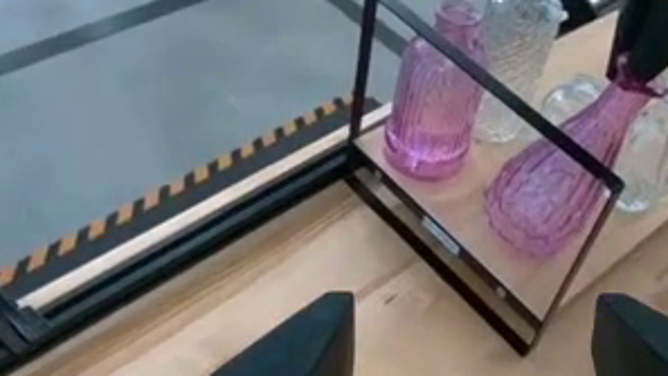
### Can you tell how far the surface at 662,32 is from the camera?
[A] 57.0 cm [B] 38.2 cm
B

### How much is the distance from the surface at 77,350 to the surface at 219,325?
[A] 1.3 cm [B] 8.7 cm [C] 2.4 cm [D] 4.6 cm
B

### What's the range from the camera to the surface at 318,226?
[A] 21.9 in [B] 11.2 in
A

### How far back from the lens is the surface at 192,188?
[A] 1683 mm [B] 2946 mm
A

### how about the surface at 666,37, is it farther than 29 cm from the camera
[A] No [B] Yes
B

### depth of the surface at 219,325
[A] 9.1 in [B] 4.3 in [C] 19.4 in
C

